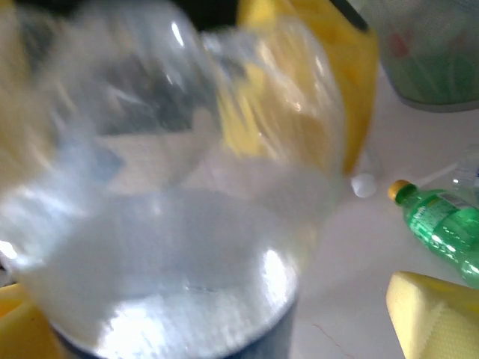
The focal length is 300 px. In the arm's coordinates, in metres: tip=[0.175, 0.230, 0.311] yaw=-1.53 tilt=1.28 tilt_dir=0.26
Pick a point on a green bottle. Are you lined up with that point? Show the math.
Green bottle: pixel (443, 221)
Going straight down, the gripper lands: below the picture
Offset right in the picture: about 0.072 m
Offset up in the picture: about 0.126 m
Picture right, in the arm's axes = (cos(yaw), sin(yaw)) = (cos(-1.53), sin(-1.53)) = (0.041, -0.999)
Picture up, in the arm's axes = (-sin(yaw), cos(yaw)) = (0.999, 0.041)
Move = offset right * picture right + offset up * picture up = 0.072 * (0.041, -0.999) + 0.126 * (0.999, 0.041) = (0.129, -0.067) m
Target = tip + move = (0.175, 0.230) + (0.129, -0.067) = (0.304, 0.163) m
Length of the move = sqrt(0.129^2 + (-0.067)^2) = 0.145 m
Lined up (within 0.02 m)? 0.145 >= 0.02, so no
